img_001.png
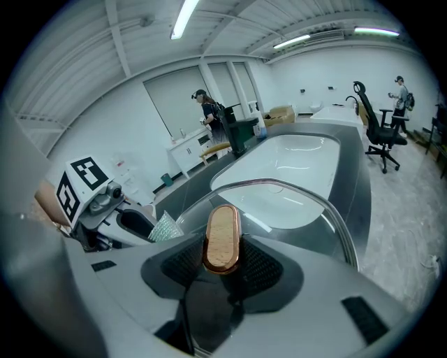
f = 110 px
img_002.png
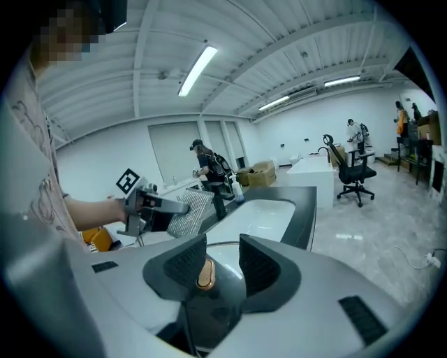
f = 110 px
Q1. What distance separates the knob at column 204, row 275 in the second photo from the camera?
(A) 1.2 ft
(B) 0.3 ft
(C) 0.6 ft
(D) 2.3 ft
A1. C

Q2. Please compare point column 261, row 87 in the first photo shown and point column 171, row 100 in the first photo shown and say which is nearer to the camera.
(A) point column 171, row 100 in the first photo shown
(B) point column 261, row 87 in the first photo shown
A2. A

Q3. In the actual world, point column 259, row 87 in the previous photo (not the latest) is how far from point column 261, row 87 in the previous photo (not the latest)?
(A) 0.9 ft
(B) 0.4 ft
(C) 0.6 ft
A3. B

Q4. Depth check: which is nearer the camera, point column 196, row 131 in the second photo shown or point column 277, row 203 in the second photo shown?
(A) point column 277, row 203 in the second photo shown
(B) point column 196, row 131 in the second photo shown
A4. A

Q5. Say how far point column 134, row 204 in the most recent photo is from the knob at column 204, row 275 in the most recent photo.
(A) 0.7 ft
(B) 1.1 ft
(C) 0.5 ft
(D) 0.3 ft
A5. A

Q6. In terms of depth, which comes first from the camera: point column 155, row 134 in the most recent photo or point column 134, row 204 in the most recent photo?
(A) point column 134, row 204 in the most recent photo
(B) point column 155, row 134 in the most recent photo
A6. A

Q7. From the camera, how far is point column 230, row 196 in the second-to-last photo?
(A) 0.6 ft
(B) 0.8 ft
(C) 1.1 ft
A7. B

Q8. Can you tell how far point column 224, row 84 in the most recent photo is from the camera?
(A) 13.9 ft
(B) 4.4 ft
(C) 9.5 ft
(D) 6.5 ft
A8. D

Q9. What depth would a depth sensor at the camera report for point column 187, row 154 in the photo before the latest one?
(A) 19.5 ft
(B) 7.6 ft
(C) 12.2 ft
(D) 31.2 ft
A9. B

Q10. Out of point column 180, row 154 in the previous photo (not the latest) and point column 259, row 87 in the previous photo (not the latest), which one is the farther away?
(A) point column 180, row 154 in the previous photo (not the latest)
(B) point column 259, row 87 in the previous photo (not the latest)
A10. B

